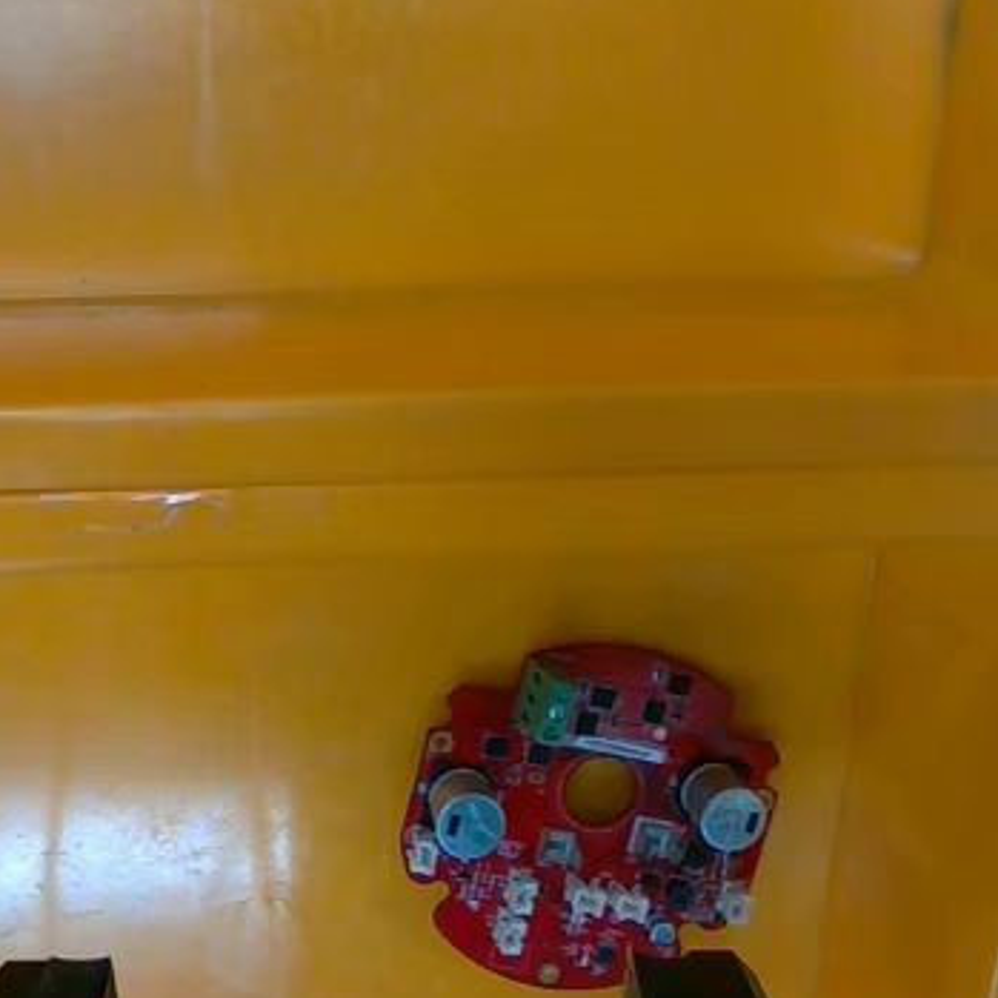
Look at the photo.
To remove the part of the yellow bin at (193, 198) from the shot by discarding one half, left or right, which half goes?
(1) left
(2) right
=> (1)
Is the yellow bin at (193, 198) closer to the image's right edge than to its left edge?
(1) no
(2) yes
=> (1)
